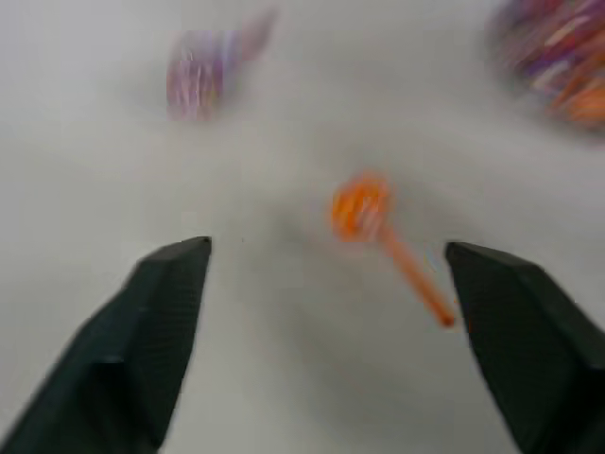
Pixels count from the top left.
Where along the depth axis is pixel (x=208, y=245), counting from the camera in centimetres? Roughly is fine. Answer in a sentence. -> From the viewpoint of this photo, pixel (x=208, y=245) is 10 centimeters away.
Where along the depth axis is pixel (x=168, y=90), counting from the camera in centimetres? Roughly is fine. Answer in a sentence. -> From the viewpoint of this photo, pixel (x=168, y=90) is 18 centimeters away.
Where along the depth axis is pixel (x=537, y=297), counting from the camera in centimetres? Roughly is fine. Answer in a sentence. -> From the viewpoint of this photo, pixel (x=537, y=297) is 7 centimeters away.
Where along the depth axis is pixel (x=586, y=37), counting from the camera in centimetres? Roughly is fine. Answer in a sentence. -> From the viewpoint of this photo, pixel (x=586, y=37) is 20 centimeters away.
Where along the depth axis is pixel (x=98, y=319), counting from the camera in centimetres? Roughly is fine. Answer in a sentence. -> From the viewpoint of this photo, pixel (x=98, y=319) is 6 centimeters away.
